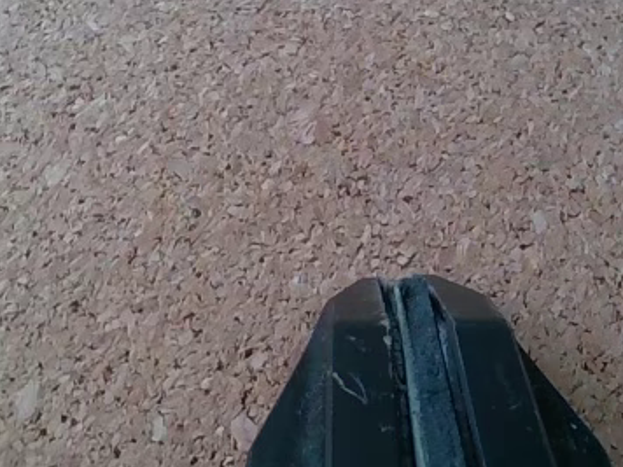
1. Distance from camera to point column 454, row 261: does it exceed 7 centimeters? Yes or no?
Yes.
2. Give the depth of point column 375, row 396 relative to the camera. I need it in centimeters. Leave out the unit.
6.7
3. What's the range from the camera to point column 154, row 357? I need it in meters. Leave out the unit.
0.104
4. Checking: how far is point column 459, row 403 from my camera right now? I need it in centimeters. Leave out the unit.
6.7
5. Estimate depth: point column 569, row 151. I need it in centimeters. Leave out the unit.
11.6
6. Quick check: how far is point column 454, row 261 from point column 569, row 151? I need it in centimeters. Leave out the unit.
2.9
